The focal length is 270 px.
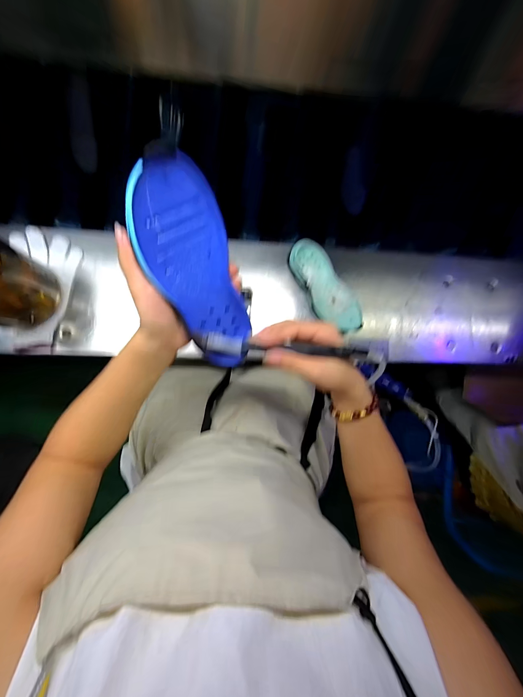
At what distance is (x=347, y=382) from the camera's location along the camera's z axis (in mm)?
289

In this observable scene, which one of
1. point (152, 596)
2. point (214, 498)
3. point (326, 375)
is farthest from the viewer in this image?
point (326, 375)

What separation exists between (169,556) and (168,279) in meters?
0.218

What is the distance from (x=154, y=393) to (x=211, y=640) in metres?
0.421

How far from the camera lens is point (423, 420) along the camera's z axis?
40.2 centimetres

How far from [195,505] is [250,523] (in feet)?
0.156

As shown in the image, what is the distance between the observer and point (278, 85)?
0.272 metres

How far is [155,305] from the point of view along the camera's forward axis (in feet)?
0.849

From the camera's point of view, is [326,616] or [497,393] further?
[497,393]

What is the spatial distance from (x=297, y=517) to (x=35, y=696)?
0.590ft

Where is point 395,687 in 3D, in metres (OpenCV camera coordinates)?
(0.069, 0.174, 0.140)

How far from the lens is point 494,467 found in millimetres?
658

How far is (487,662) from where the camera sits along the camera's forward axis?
17.7 centimetres

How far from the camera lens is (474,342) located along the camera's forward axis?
1.992ft

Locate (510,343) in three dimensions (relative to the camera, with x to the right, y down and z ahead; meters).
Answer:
(0.563, -0.011, 0.619)

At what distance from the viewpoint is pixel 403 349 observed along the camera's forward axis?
58.8 cm

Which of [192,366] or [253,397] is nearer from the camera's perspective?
[253,397]

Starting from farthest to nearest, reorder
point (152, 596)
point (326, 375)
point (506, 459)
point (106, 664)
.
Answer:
point (506, 459), point (326, 375), point (152, 596), point (106, 664)

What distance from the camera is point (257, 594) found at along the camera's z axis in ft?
0.519

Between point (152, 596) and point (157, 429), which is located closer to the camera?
point (152, 596)

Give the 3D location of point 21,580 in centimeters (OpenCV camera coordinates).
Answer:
(-15.3, 14.8, 17.4)

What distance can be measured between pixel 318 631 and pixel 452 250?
2.466 ft

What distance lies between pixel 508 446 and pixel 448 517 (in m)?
0.384
